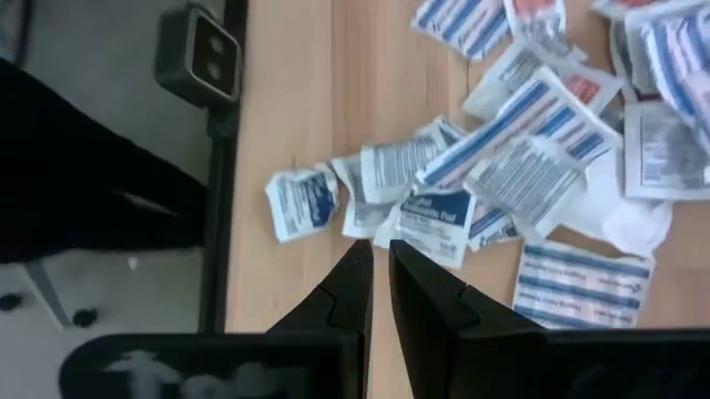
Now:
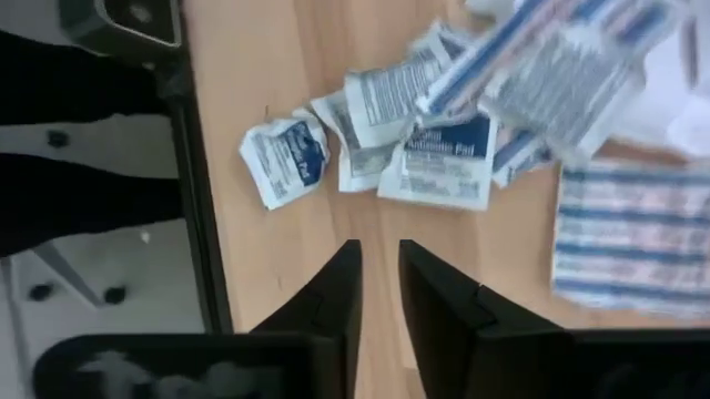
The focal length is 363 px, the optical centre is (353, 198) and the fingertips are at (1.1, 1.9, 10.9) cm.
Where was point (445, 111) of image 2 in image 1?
[437, 184]
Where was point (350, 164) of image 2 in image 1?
[354, 215]
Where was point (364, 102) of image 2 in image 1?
[374, 167]
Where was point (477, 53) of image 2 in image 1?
[467, 145]
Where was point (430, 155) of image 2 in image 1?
[420, 217]
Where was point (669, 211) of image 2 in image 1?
[606, 292]
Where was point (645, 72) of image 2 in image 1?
[586, 179]
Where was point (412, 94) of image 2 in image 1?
[412, 167]
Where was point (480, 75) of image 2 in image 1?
[467, 161]
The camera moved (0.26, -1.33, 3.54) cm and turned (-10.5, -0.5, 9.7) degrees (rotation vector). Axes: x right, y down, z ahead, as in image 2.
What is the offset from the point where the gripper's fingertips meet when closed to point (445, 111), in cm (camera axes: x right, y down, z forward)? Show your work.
In image 1: (437, 184)
Lens distortion: small
Without the rotation = (437, 184) rotated by (10.5, 0.5, -9.7) degrees = (433, 102)
Disparity in x = 433 - 445 = -12 px
Pixels from centre = 433 - 353 = 80 px
Depth = (focal length × move right - pixels from centre × move ahead) / disparity = (363 × 0.26 - 80 × 3.54) / (-12) = (94.38 - 283.2) / (-12) = -188.82 / (-12) = 15.7 cm
Right of the camera = (x - centre x) × depth / focal length = (445 - 353) × 15.7 / 363 = 4.0 cm
Down from the camera = (y - centre y) × depth / focal length = (111 - 198) × 15.7 / 363 = -3.8 cm
Offset = (right, down, depth) - fingertips = (4.0, -3.8, 15.7) - (1.1, 1.9, 10.9) = (2.9, -5.7, 4.8) cm
Between the fingers? no
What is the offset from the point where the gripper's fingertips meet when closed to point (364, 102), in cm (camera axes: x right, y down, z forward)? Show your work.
In image 1: (374, 167)
Lens distortion: small
Without the rotation = (374, 167) rotated by (10.5, 0.5, -9.7) degrees = (366, 95)
Disparity in y = 95 - 102 = -7 px, too small to triangulate
Depth ≈ 16.3 cm
Right of the camera = (x - centre x) × depth / focal length = (364 - 353) × 16.3 / 363 = 0.5 cm
Down from the camera = (y - centre y) × depth / focal length = (102 - 198) × 16.3 / 363 = -4.3 cm
Offset = (right, down, depth) - fingertips = (0.5, -4.3, 16.3) - (1.1, 1.9, 10.9) = (-0.6, -6.2, 5.4) cm
Between the fingers? no
